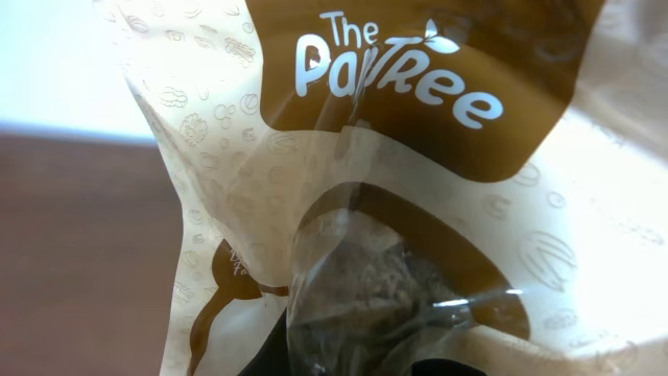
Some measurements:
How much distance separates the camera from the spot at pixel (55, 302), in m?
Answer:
0.422 m
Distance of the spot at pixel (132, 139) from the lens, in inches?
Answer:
22.7 in
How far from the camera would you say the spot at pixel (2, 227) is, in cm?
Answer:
46.3 cm
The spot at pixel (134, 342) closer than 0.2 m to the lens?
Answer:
nope
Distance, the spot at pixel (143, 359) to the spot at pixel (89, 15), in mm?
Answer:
423 mm
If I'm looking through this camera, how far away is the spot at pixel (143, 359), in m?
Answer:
0.402 m
